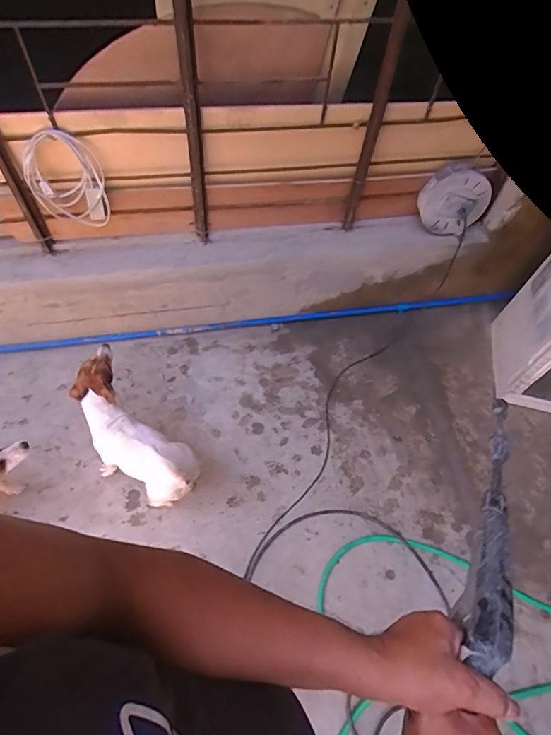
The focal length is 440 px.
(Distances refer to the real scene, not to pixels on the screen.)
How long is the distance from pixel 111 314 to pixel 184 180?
574 mm

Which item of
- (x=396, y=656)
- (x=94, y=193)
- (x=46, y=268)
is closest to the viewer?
(x=396, y=656)

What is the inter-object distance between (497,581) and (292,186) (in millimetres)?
1264

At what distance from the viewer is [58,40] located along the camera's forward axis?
983 millimetres

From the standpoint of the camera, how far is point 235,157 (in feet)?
4.255

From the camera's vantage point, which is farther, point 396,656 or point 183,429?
point 183,429

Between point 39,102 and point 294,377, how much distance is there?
1.156 metres

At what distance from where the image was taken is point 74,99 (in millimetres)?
1157

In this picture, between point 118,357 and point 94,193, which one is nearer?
point 94,193

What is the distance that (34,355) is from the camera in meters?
1.698

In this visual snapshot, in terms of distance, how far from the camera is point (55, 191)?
1282 mm

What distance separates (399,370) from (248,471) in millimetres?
727

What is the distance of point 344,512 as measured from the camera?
146.8 centimetres

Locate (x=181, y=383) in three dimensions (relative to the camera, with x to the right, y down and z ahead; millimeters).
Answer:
(-367, 62, 1707)

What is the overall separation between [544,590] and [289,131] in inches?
62.77

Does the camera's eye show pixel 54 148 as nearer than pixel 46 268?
Yes

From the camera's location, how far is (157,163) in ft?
4.201

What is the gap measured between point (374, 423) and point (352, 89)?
3.609 feet

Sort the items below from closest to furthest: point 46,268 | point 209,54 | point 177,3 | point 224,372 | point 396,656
point 396,656 < point 177,3 < point 209,54 < point 46,268 < point 224,372

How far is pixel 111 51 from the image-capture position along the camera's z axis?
1068 mm

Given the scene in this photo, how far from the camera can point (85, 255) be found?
1.469 metres

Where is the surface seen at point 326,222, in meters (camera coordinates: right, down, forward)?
(0.181, -0.512, 1.553)

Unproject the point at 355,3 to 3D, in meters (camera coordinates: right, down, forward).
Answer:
(0.195, -0.885, 1.066)
